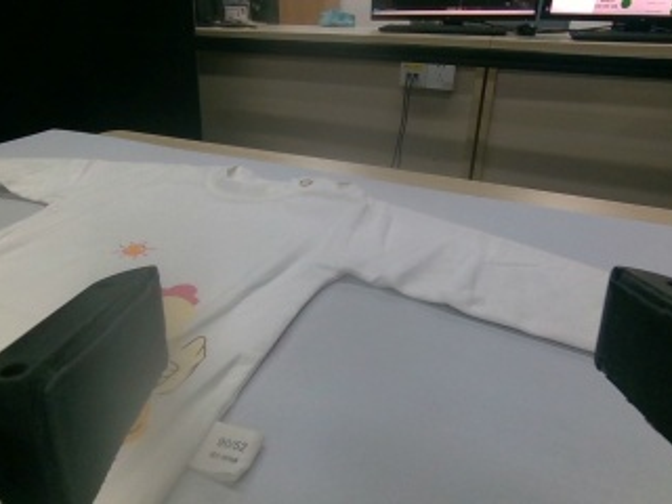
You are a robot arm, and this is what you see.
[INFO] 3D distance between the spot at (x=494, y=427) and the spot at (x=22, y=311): 26.4 centimeters.
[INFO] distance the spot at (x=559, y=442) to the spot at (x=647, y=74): 137.9 centimeters.
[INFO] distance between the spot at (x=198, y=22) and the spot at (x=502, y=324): 180.3 centimeters.
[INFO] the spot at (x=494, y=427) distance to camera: 19.6 centimeters.
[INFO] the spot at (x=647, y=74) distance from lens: 120.8 centimeters.
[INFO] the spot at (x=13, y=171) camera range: 48.8 centimeters.
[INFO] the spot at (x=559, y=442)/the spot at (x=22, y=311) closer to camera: The spot at (x=559, y=442).
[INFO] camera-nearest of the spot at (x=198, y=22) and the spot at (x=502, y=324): The spot at (x=502, y=324).
